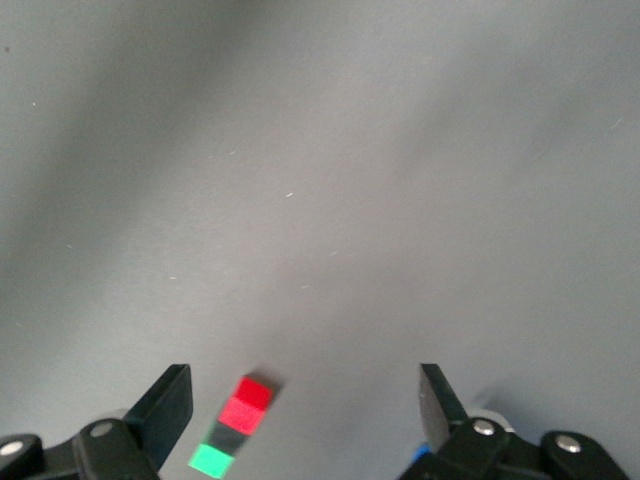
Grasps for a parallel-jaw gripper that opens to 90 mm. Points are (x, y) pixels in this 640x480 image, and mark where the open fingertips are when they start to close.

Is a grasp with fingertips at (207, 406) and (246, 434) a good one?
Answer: No

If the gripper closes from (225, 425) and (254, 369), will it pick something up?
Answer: Yes

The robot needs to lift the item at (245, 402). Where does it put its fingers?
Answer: [[221, 389], [271, 412]]

